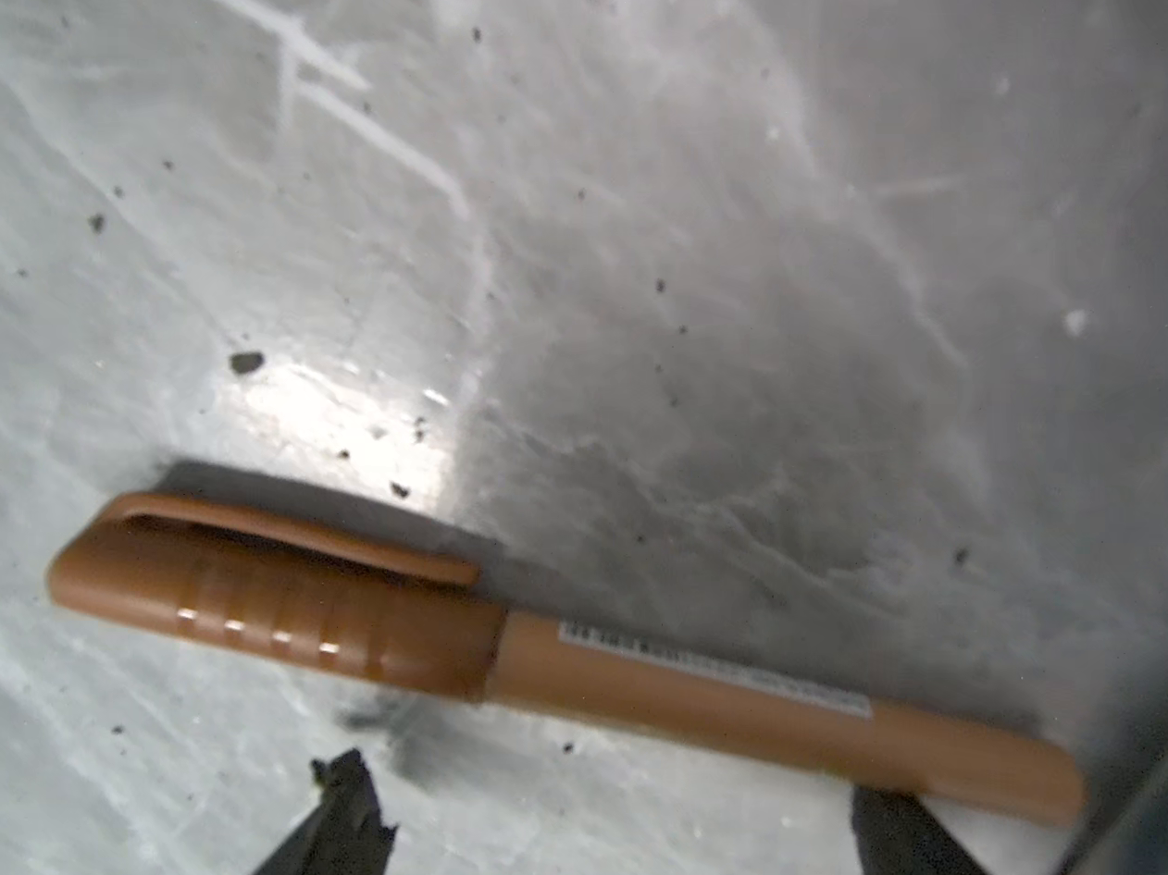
[request] Imagine wiping the image blank with a sideways stroke beginning at the right border. Does the brown pen at (242,578) vanish ahead of the centre point?
A. no
B. yes
[reply] A.
[request] Would the brown pen at (242,578) mostly fit inside a crop of the image's right half?
A. no
B. yes
[reply] A.
